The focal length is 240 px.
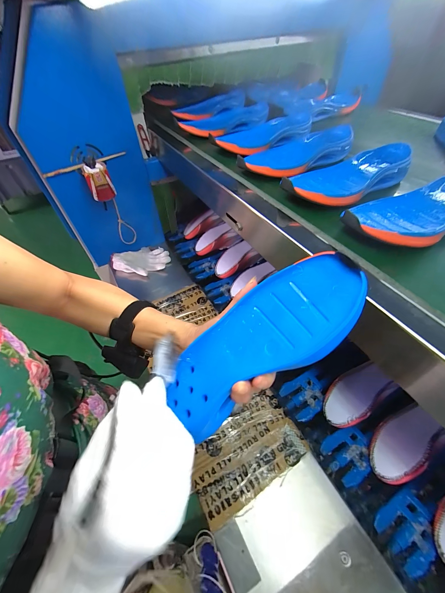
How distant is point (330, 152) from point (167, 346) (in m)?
0.523

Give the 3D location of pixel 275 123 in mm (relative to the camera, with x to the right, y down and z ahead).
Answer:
(134, -435, 610)

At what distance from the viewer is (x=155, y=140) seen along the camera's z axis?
790 millimetres

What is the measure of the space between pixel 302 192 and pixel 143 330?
320 millimetres

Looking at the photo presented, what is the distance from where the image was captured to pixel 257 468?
0.489m

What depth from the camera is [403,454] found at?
0.491 m

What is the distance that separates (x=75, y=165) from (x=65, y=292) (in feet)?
1.762

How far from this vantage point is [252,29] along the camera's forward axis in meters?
0.997

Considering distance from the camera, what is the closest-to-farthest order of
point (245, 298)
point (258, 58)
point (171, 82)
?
1. point (245, 298)
2. point (171, 82)
3. point (258, 58)

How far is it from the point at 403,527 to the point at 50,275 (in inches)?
29.01

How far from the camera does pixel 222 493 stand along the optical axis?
465mm

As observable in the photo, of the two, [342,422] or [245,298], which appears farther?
[342,422]

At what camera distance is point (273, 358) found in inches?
9.68

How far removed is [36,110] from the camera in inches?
26.73

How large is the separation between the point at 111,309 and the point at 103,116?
68.5cm

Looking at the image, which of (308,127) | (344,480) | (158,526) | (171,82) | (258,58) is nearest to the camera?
(158,526)

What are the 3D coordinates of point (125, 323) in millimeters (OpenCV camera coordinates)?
(-137, 38, 341)

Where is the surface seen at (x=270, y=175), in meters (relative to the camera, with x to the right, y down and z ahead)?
(0.094, -0.236, 0.473)

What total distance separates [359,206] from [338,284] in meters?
0.206

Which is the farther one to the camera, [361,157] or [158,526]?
[361,157]

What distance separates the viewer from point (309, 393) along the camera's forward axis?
0.604 m

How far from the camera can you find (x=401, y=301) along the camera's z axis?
0.273m

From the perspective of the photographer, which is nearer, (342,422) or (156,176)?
(342,422)
